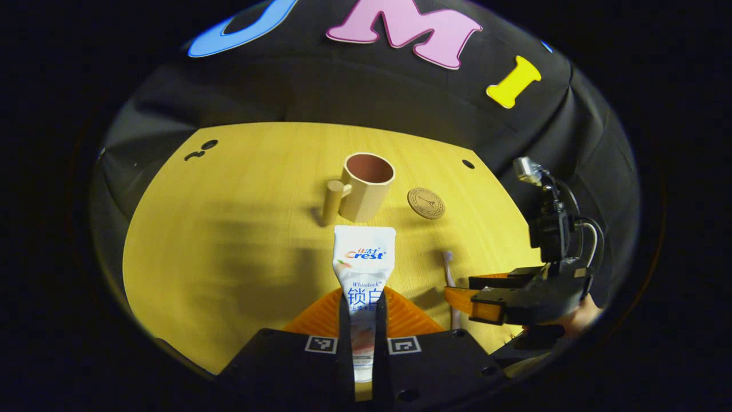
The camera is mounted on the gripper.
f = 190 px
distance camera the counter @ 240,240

22.6 cm.

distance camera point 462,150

64.7 cm.

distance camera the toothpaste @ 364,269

12.5 cm.

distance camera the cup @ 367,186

23.8 cm.

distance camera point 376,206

28.7 cm.

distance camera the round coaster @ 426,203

37.3 cm.

